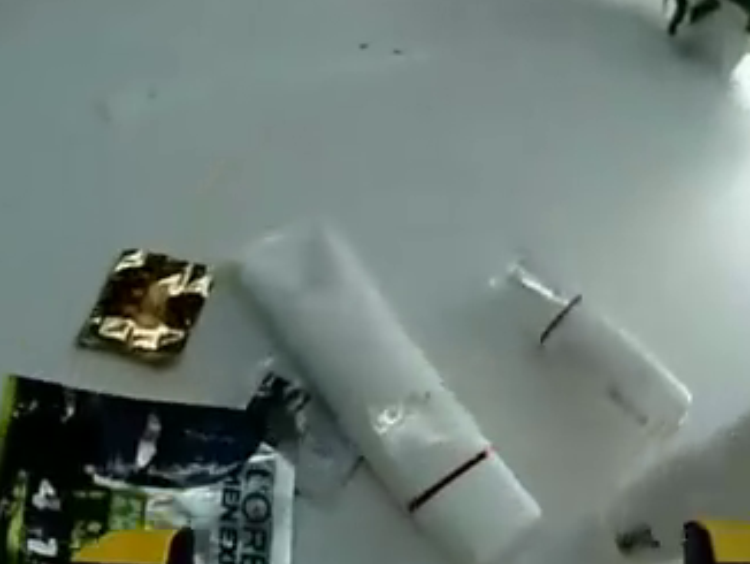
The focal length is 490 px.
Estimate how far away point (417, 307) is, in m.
0.26
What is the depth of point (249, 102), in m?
0.33
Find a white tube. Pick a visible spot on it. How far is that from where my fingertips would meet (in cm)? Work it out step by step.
Where the fingertips would meet: pixel (431, 497), depth ≈ 12.4 cm
White tube: pixel (380, 387), depth ≈ 19.8 cm
Ahead = object depth − fingertip depth = 19.8 − 12.4 = 7.4 cm
Right of the fingertips ≈ -2.2 cm
Down from the fingertips ≈ -1.8 cm
Total distance = √(ahead² + right² + down²) = √(7.4² + (-2.2)² + (-1.8)²) = 7.9 cm
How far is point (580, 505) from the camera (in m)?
0.21
